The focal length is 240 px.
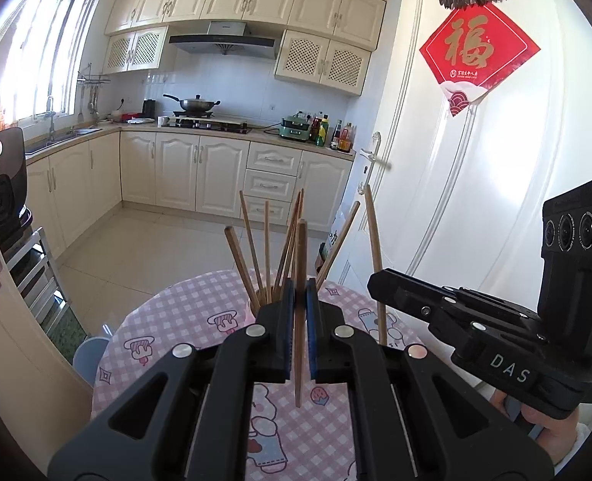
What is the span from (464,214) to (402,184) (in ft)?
0.830

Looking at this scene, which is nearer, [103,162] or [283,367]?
[283,367]

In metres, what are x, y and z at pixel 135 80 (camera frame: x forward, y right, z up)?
(1.609, -1.700, 1.625)

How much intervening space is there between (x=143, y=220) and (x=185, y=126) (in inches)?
33.90

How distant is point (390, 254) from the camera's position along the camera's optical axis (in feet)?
2.285

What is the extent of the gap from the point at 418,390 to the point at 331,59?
2127 millimetres

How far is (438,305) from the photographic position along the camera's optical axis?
99 millimetres

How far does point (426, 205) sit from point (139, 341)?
685mm

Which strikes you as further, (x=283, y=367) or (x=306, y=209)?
(x=306, y=209)

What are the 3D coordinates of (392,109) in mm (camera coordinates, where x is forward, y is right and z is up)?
(676, 331, 445)

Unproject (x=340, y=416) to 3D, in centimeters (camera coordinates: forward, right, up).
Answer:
(25.7, 6.0, -24.5)

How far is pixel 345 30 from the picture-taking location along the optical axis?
4.242ft

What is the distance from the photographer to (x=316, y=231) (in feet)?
6.757

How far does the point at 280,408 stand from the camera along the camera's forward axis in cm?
25.8

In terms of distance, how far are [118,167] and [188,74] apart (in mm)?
1096

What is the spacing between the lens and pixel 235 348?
2.79 inches

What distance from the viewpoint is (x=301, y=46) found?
56.80 inches

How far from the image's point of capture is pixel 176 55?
156.1cm

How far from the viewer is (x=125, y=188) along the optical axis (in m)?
1.723

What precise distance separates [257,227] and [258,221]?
0.055m

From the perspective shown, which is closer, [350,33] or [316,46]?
[350,33]

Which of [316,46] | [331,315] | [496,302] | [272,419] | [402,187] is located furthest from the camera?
[316,46]

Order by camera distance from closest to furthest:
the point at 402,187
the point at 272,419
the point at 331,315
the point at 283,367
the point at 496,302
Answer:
1. the point at 283,367
2. the point at 331,315
3. the point at 496,302
4. the point at 272,419
5. the point at 402,187
